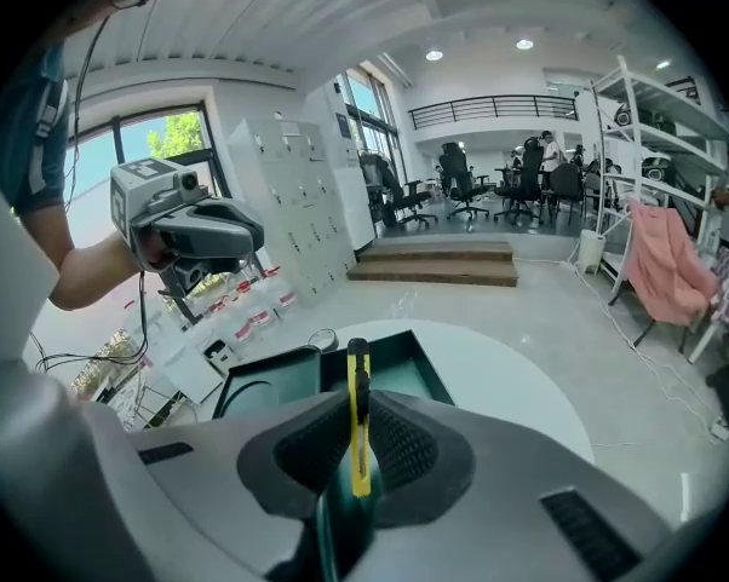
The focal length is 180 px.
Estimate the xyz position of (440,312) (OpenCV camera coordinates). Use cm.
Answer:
(73.7, 20.7, 170.9)

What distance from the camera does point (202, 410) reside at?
1160 mm

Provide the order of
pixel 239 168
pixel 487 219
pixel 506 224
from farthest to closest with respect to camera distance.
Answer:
pixel 487 219 → pixel 506 224 → pixel 239 168

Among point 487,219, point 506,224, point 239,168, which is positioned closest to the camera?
point 239,168

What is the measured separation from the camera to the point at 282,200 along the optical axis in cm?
186.1

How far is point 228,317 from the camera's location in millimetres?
1690

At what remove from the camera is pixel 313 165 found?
2139 mm

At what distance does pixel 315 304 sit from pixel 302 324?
371 mm

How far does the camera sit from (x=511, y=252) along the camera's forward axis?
186.9 cm

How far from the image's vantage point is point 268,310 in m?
2.072

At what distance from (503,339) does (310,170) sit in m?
2.797

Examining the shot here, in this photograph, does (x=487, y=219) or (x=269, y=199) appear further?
(x=487, y=219)

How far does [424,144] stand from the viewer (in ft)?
17.451

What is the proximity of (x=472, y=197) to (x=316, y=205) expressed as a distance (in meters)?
3.036

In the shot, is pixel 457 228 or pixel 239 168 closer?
pixel 239 168

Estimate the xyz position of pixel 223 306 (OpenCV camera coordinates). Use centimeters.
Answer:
(-152.7, 15.4, 168.3)

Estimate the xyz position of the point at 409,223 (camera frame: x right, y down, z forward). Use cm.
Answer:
(101.7, -152.2, 395.1)

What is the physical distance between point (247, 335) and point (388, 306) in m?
1.625

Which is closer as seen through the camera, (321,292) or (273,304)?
(273,304)

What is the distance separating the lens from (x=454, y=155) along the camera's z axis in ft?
9.152

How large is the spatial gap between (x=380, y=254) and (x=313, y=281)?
3.878 ft

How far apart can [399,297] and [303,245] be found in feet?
4.329

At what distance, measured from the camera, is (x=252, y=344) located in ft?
6.169
